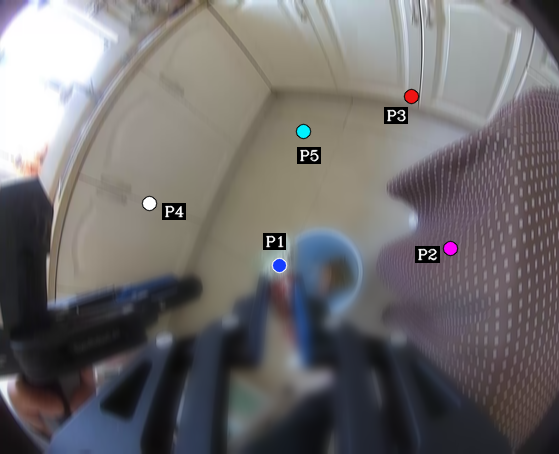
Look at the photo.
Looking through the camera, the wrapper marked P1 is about 5.4 in away.
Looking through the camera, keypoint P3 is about 26.2 in away.
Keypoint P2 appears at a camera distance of 7.1 in.
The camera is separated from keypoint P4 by 28.7 in.
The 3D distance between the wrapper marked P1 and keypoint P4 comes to 31.0 in.
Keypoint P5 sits 39.4 in from the camera.
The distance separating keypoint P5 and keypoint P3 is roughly 22.2 in.
